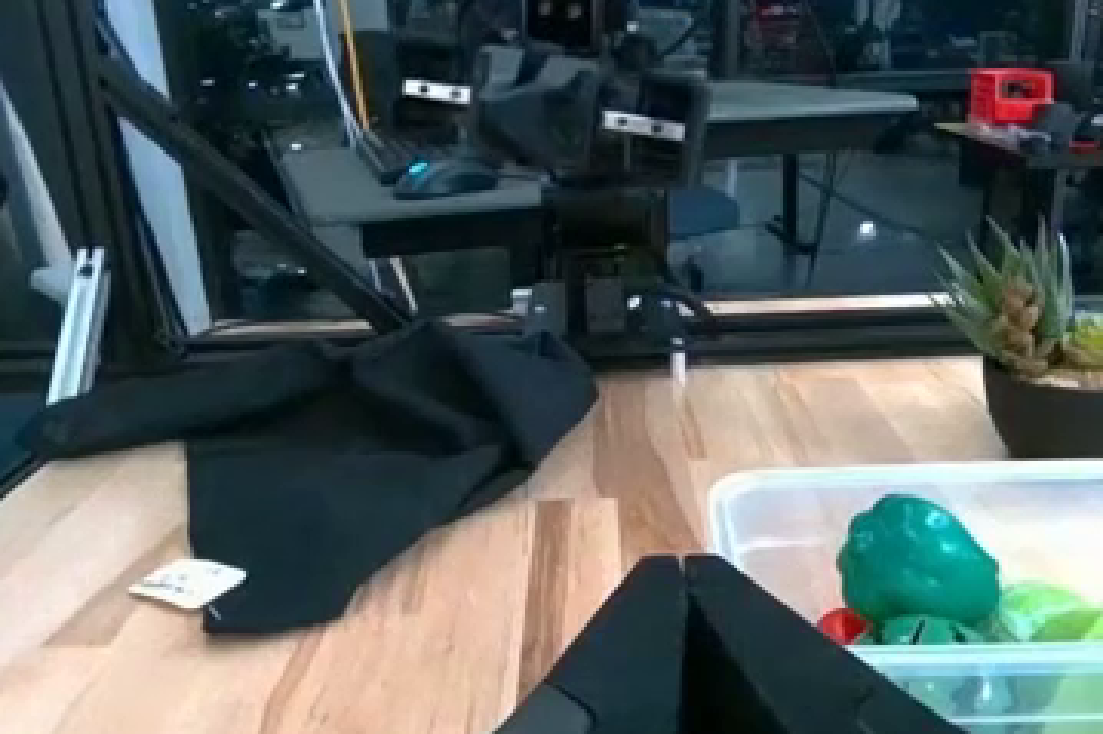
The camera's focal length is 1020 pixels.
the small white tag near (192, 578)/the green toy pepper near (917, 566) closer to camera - the green toy pepper
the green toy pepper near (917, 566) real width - 5.3 centimetres
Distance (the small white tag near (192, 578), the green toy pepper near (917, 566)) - 33.4 centimetres
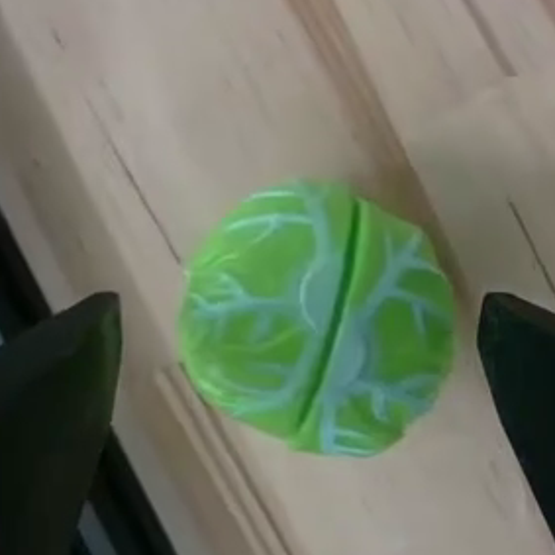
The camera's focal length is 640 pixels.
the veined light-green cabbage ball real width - 4.9 centimetres
